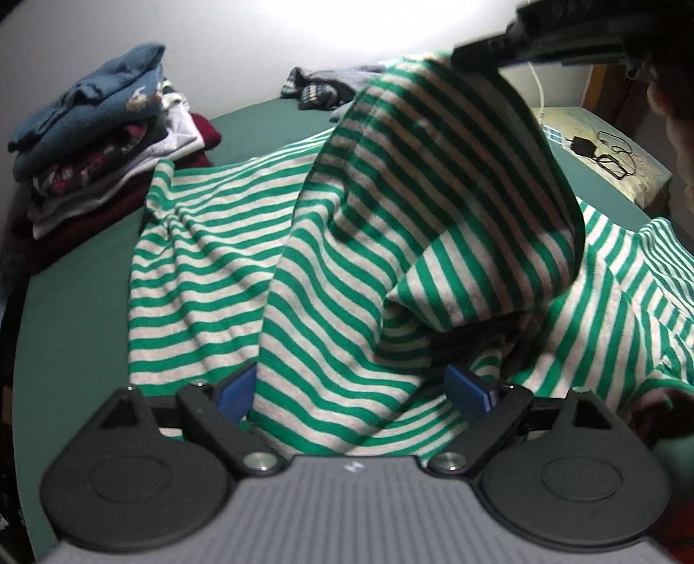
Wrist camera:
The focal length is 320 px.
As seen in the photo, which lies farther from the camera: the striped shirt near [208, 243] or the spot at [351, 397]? The striped shirt near [208, 243]
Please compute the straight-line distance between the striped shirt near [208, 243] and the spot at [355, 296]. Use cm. 16.1 centimeters
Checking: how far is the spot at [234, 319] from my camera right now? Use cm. 21.9 centimeters
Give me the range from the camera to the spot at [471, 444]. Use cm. 6.6 centimeters
